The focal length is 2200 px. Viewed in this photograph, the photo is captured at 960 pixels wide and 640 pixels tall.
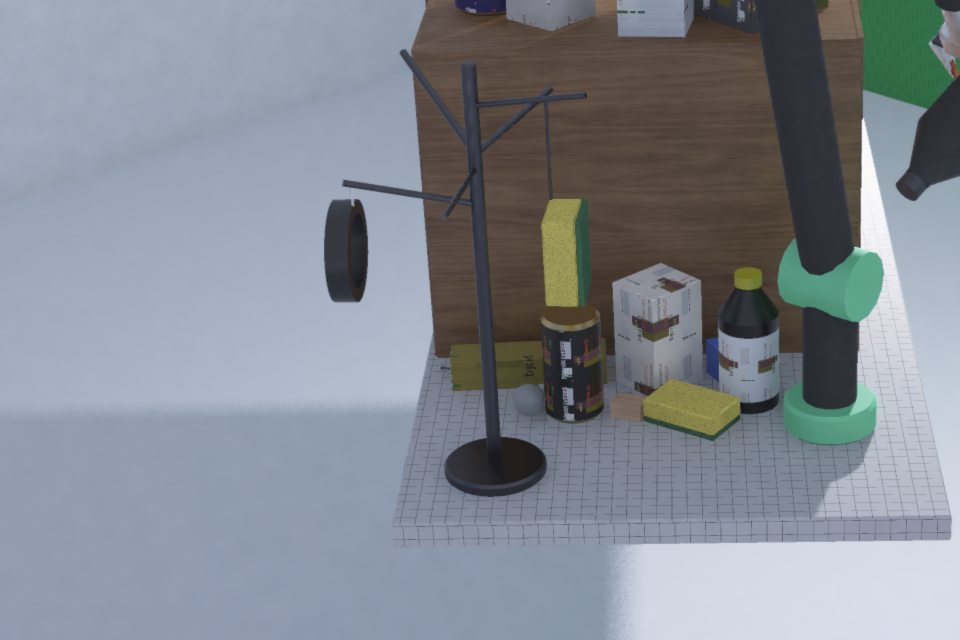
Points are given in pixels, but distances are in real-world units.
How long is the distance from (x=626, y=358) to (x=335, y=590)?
1.526m

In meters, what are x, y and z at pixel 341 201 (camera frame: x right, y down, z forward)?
(-0.140, -0.119, 2.221)

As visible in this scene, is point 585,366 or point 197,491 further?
point 197,491

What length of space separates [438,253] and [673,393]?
0.328 metres

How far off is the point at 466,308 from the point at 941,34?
24.63 inches

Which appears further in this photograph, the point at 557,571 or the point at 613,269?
the point at 557,571

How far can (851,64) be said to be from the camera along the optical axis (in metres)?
2.414

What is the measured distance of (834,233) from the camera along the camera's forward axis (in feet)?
7.452

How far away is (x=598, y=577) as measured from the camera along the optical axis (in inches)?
153.31

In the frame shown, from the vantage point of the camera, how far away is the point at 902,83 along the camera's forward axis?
5864mm

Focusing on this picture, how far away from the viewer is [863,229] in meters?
2.877

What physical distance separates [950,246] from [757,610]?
1559mm

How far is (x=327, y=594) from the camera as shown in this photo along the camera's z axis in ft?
12.793

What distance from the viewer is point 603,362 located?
252.2 cm

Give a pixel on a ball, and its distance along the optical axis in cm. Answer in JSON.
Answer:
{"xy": [528, 399], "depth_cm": 245.8}

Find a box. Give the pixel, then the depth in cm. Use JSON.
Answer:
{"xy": [657, 328], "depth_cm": 245.6}

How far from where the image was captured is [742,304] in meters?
2.406

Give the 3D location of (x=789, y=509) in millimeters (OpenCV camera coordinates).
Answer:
(318, 195, 2264)

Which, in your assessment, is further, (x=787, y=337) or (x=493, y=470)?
(x=787, y=337)
